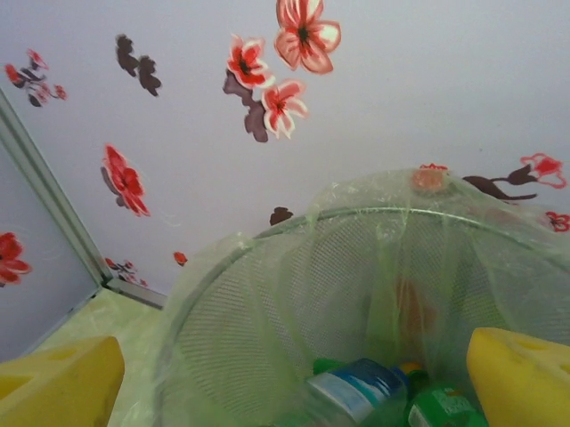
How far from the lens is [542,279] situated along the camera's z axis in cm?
22.5

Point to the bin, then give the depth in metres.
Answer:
(267, 329), 0.304 metres

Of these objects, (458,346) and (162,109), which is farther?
(162,109)

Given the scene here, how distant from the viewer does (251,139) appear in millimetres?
357

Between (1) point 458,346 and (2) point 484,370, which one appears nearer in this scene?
(2) point 484,370

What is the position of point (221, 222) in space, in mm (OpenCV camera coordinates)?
(-87, 12, 457)

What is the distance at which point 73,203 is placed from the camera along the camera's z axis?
2.053 ft

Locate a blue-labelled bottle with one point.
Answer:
(352, 387)

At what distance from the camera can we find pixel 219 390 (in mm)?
252

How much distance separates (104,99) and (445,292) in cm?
44.1

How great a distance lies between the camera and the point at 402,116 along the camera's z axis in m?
0.28

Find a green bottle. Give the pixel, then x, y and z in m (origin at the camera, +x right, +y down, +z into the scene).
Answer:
(445,405), at (0.132, 0.160, 0.286)

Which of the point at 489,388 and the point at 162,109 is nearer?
the point at 489,388

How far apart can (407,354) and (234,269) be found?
0.764 ft

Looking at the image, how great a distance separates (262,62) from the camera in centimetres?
30.5

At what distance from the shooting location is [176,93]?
37.0 centimetres

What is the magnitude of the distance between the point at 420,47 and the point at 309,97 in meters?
0.10

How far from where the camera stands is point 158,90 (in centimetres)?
37.8

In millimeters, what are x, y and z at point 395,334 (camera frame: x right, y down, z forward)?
(116, 130, 370)

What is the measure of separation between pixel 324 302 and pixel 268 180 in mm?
141
